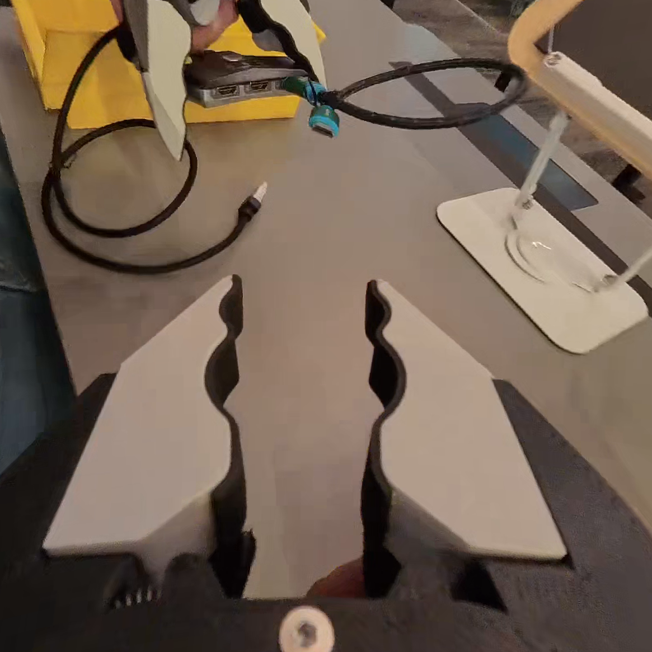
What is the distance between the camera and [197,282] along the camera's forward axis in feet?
1.267

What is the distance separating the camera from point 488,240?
52.9 centimetres

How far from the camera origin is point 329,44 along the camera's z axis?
743 millimetres

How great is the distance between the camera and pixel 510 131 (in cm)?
71.8

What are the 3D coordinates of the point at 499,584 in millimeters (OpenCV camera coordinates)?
(22, 33, 60)

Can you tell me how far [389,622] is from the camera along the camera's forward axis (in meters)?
0.051

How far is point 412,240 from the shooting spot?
49.9 cm

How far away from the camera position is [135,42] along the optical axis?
0.269m

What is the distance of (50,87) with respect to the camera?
1.347ft

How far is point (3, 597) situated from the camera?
0.178ft
